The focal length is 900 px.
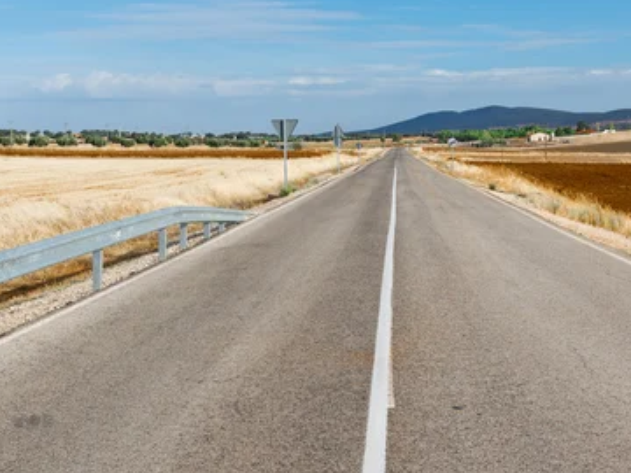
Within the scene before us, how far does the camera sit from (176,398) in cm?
627

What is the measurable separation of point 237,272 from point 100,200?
585 inches

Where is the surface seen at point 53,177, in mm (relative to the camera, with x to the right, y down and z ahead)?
(-15682, -3500, 54675)

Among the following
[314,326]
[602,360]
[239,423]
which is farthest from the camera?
[314,326]

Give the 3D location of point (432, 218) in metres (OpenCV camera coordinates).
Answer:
(2.93, -0.46, 22.43)

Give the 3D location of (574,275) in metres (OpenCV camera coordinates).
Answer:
(3.59, 0.55, 12.30)

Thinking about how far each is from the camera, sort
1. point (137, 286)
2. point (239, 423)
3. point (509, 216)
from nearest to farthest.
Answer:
point (239, 423) → point (137, 286) → point (509, 216)

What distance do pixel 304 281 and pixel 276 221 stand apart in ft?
33.4

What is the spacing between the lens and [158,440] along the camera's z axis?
5.34 meters

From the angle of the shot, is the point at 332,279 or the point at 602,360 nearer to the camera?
the point at 602,360

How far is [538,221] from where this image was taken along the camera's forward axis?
22.0 meters

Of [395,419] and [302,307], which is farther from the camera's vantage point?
[302,307]

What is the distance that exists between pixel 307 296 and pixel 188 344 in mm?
2679

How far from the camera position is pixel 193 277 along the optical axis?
12.4 m

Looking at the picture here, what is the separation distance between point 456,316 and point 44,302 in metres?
4.91

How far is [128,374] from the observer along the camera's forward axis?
7.00m

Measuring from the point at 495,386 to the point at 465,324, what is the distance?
2.29m

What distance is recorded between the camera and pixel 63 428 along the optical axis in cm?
565

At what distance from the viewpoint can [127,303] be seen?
10242mm

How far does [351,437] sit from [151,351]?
2.93 m

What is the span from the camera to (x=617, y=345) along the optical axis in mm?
7791

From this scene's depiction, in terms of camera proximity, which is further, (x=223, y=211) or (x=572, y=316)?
(x=223, y=211)

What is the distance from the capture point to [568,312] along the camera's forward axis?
9.39 meters
